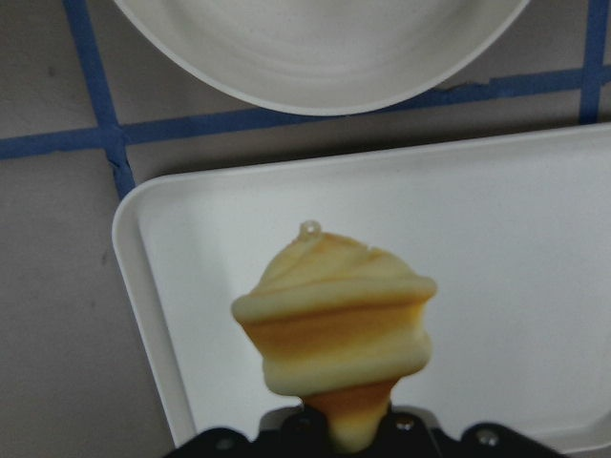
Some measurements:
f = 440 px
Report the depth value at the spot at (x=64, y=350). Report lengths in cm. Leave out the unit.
26.3
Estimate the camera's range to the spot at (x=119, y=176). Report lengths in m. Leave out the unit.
0.226
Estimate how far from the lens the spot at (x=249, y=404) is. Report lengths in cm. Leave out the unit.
28.2
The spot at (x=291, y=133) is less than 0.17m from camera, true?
No
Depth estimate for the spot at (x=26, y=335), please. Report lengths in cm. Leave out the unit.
25.8
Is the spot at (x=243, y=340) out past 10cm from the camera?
Yes
